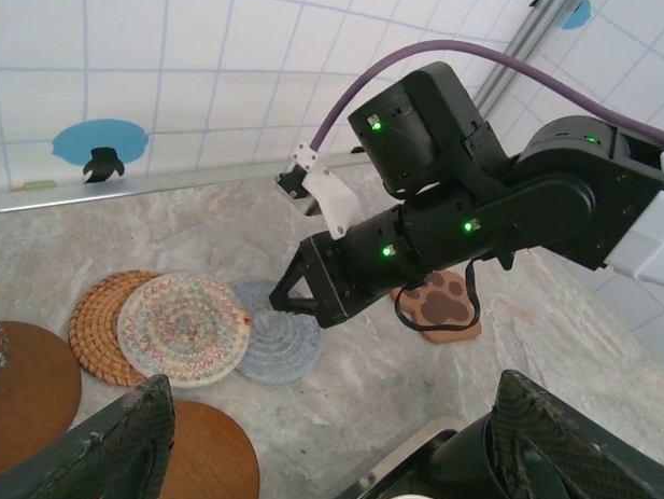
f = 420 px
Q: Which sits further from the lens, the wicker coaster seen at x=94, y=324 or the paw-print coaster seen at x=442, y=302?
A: paw-print coaster
